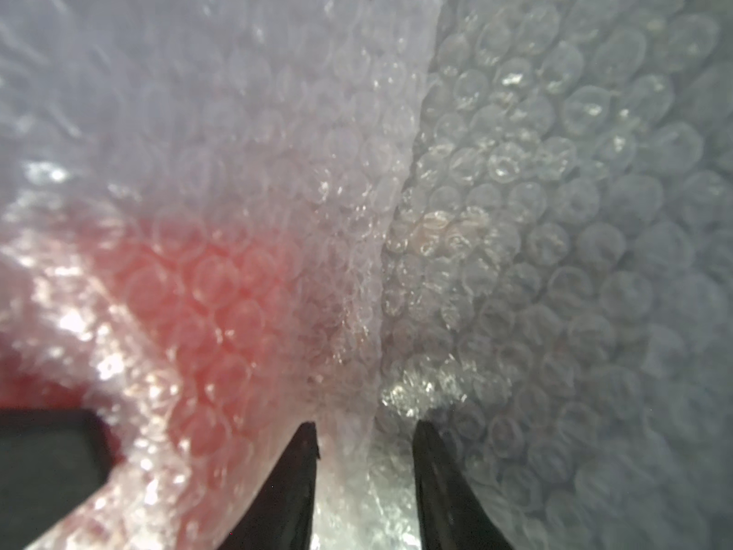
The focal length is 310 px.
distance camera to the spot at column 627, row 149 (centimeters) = 6.8
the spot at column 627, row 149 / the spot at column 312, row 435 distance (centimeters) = 10.2
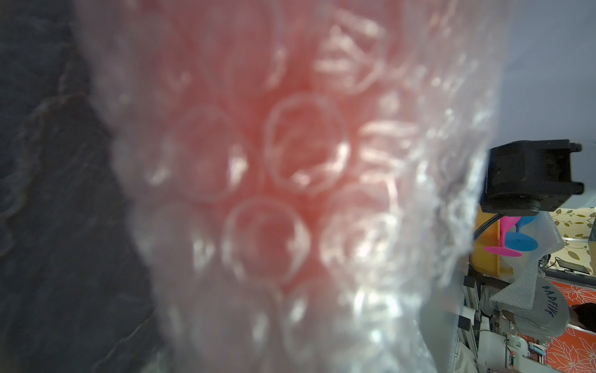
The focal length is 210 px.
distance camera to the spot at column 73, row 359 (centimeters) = 7.0
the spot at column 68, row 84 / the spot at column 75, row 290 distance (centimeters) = 6.4
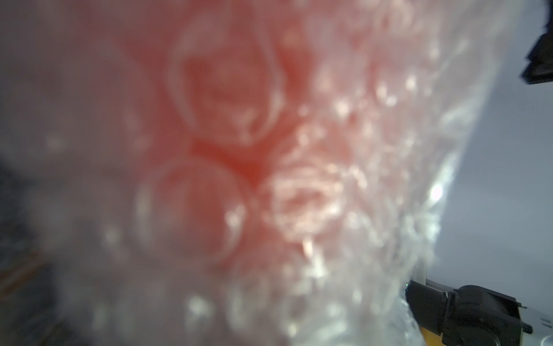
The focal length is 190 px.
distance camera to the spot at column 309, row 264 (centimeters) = 12.1
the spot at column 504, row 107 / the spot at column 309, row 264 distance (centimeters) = 56.6
